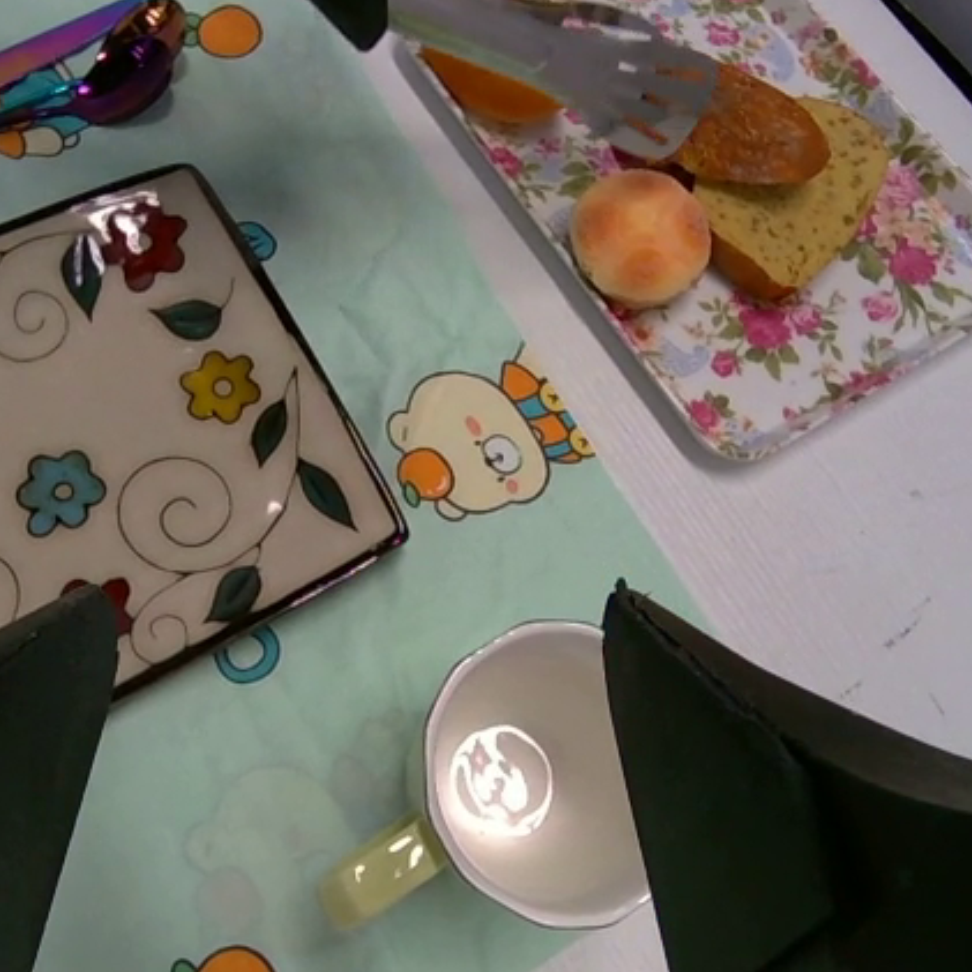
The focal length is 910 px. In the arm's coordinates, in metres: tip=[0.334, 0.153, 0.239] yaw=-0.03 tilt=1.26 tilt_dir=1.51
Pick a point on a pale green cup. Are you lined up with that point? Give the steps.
Pale green cup: pixel (525, 786)
Going straight down, the gripper lands at: (326, 754)
Gap right in the picture: about 0.076 m
Gap up in the picture: about -0.013 m
Picture right, in the arm's axes = (cos(yaw), sin(yaw)) = (cos(-0.03), sin(-0.03)) = (1.000, -0.030)
Picture up, in the arm's axes = (-sin(yaw), cos(yaw)) = (0.030, 1.000)
Move = gap right * picture right + gap up * picture up = 0.076 * (1.000, -0.030) + (-0.013) * (0.030, 1.000) = (0.076, -0.015) m
Target = tip + move = (0.334, 0.153) + (0.076, -0.015) = (0.410, 0.138) m
Distance to move = sqrt(0.076^2 + (-0.015)^2) = 0.077 m
Lined up (within 0.02 m)? 0.077 >= 0.02, so no
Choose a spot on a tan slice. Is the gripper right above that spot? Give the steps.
Tan slice: pixel (823, 204)
Going straight down, the gripper lands at: (326, 754)
Gap right in the picture: about 0.227 m
Gap up in the picture: about 0.254 m
Picture right, in the arm's axes = (cos(yaw), sin(yaw)) = (cos(-0.03), sin(-0.03)) = (1.000, -0.030)
Picture up, in the arm's axes = (-sin(yaw), cos(yaw)) = (0.030, 1.000)
Move = gap right * picture right + gap up * picture up = 0.227 * (1.000, -0.030) + 0.254 * (0.030, 1.000) = (0.235, 0.247) m
Target = tip + move = (0.334, 0.153) + (0.235, 0.247) = (0.569, 0.400) m
Distance to move = sqrt(0.235^2 + 0.247^2) = 0.341 m
Lined up (within 0.02 m)? 0.341 >= 0.02, so no
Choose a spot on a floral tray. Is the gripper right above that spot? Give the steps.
Floral tray: pixel (866, 340)
Going straight down, the gripper lands at: (326, 754)
Gap right in the picture: about 0.254 m
Gap up in the picture: about 0.197 m
Picture right, in the arm's axes = (cos(yaw), sin(yaw)) = (cos(-0.03), sin(-0.03)) = (1.000, -0.030)
Picture up, in the arm's axes = (-sin(yaw), cos(yaw)) = (0.030, 1.000)
Move = gap right * picture right + gap up * picture up = 0.254 * (1.000, -0.030) + 0.197 * (0.030, 1.000) = (0.260, 0.189) m
Target = tip + move = (0.334, 0.153) + (0.260, 0.189) = (0.594, 0.342) m
Distance to move = sqrt(0.260^2 + 0.189^2) = 0.321 m
Lined up (within 0.02 m)? 0.321 >= 0.02, so no
